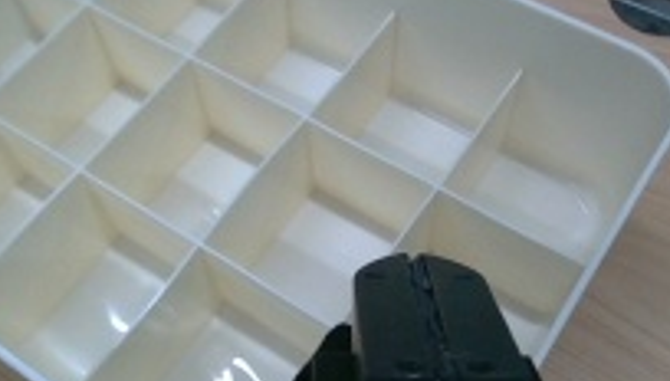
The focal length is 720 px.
Q: I need the actual distance from pixel (461, 139) to pixel (57, 179), not the on-screen one. Report lengths in mm.
A: 173 millimeters
Q: Pixel (589, 349) is how far from the camera? Report lengths in mm.
A: 267 millimeters
Q: Compute the depth of pixel (359, 93) in camera coordinates. Report lengths in mm.
A: 304 millimeters
Q: If you measured straight from pixel (110, 290) to pixel (359, 93) with a ruler, what would you get? Report lengths in mm.
A: 131 millimeters
Q: Q: distance between pixel (589, 349) and pixel (471, 123)? Report lengths in mm.
A: 110 millimeters
Q: i need the depth for pixel (169, 77)
Report lengths in mm.
A: 287 millimeters
